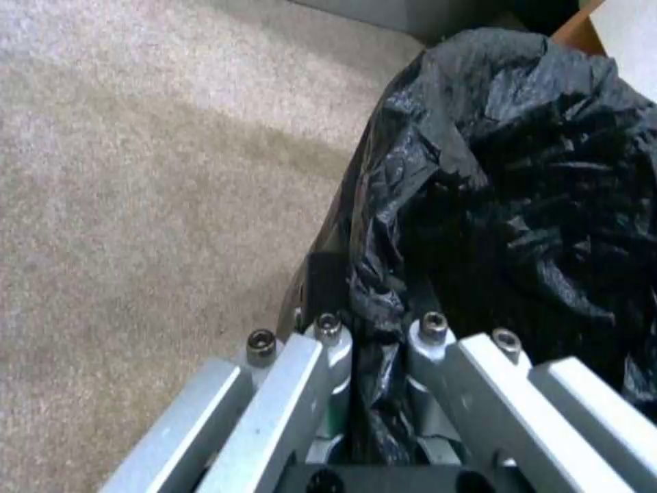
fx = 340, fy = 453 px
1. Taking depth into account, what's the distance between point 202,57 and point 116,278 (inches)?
8.9 in.
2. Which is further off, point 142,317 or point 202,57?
Point 202,57.
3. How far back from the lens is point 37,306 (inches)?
9.6 in.
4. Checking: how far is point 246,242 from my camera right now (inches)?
14.4 in.
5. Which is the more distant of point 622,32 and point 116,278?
Point 622,32.
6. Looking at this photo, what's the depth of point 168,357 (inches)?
11.3 in.
